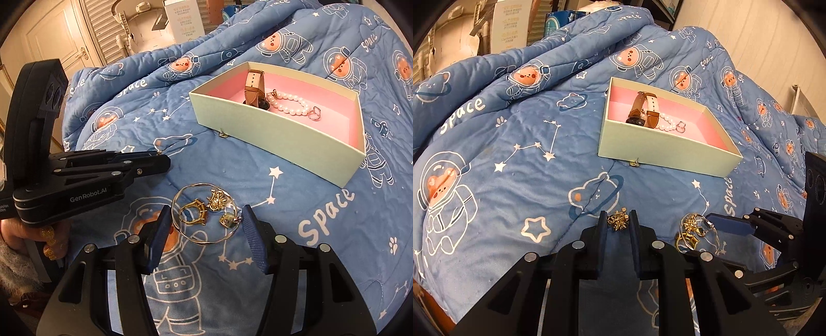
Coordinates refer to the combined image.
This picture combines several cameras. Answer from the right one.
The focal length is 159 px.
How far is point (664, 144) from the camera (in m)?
0.163
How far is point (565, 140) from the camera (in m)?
0.175
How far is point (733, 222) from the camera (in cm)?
12.7
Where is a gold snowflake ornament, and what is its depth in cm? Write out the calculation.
Pixel: (617, 220)
Endpoints: (615, 211), (622, 231)
Size in the image = √((622 - 615)² + (231 - 211)²) = 21 px
Real size ≈ 1.7 cm
Depth = focal length × real size / size in the image = 159 × 1.7 / 21 = 12.9 cm
